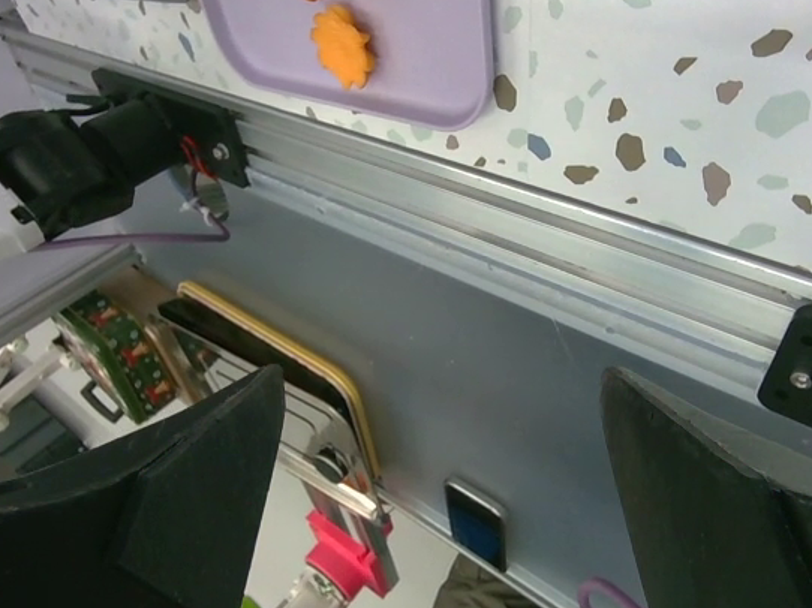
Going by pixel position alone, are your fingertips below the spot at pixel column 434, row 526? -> No.
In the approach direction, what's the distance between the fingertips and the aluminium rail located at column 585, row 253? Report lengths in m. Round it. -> About 0.15m.
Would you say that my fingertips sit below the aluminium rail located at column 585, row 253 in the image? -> Yes.
